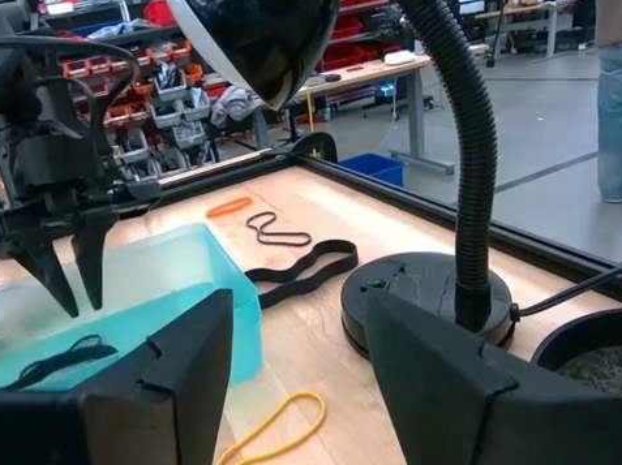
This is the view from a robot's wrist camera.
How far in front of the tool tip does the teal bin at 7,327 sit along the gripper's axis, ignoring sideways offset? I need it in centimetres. approx. 25.7 centimetres
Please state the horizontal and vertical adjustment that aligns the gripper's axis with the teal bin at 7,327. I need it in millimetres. 256 millimetres left; 176 millimetres down
